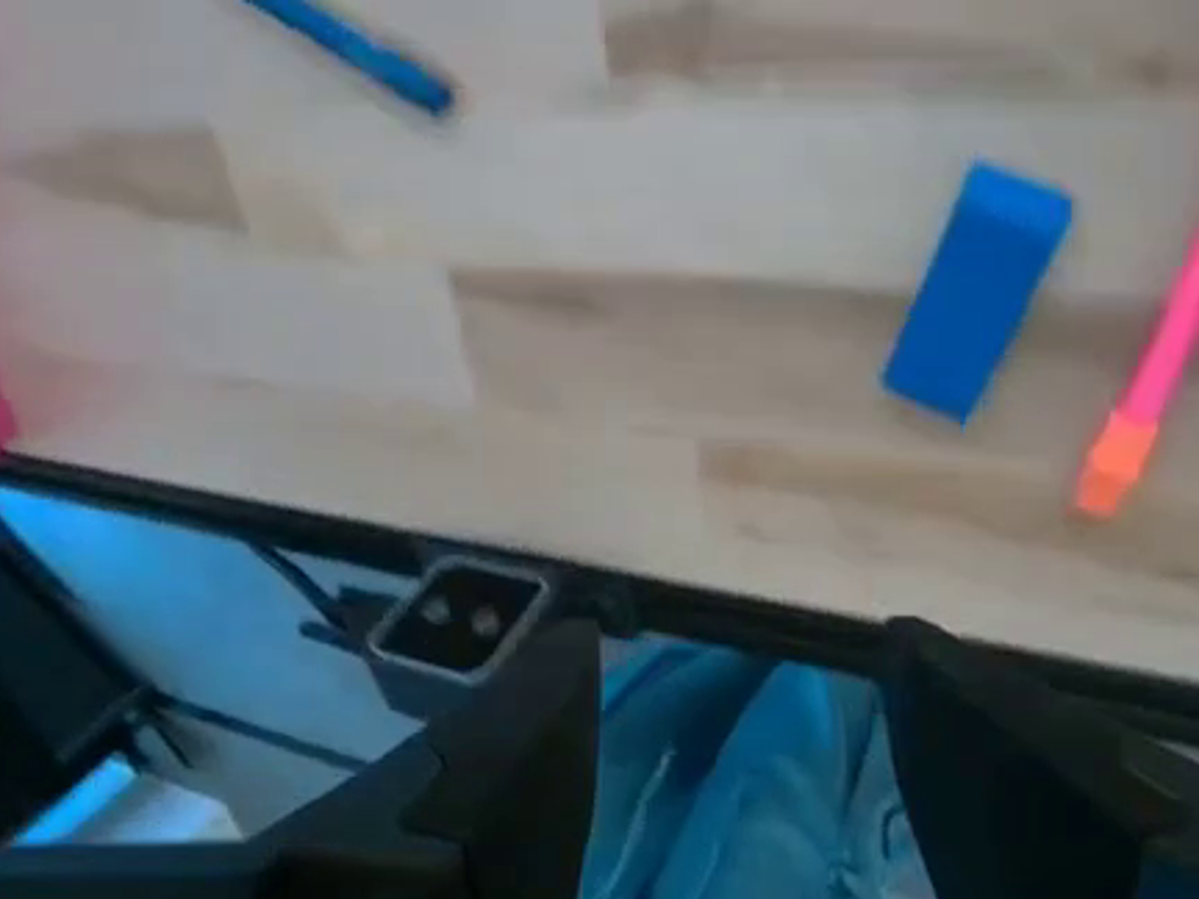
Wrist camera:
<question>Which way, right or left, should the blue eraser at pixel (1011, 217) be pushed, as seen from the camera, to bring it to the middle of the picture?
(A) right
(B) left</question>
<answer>(B) left</answer>
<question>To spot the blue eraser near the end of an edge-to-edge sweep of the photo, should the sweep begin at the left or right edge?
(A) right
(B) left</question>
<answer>(B) left</answer>
